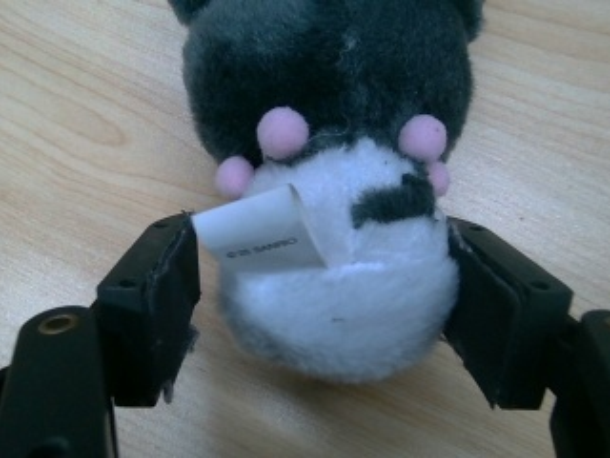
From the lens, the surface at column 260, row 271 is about 2.9 inches away.
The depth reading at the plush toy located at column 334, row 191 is 3.1 inches.
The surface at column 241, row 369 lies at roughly 4.7 inches from the camera.
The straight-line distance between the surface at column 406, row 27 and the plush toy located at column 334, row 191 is 1.6 inches.
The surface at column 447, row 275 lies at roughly 3.0 inches from the camera.
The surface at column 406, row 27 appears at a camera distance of 3.5 inches.
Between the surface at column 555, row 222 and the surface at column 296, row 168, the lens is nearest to the surface at column 296, row 168.
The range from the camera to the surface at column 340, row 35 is 3.3 inches.
